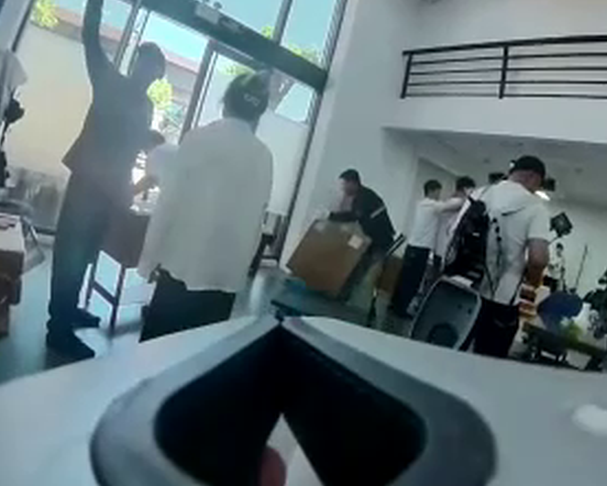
| camera distance the spot at pixel x=394, y=196 minus the spot at pixel x=157, y=264 | 12.9 ft. |
| nearer of the spot at pixel x=7, y=3 and the spot at pixel x=238, y=108 | The spot at pixel x=238, y=108. |
| camera range to the spot at pixel x=205, y=7 | 8.7 ft. |
| direct distance the spot at pixel x=205, y=7–the spot at pixel x=315, y=115 | 6.2 ft. |
| deeper object, the spot at pixel x=97, y=137 vs the spot at pixel x=315, y=115 | The spot at pixel x=315, y=115. |
| Euclidean distance the spot at pixel x=157, y=264 to the spot at pixel x=238, y=108 | 2.2 ft. |
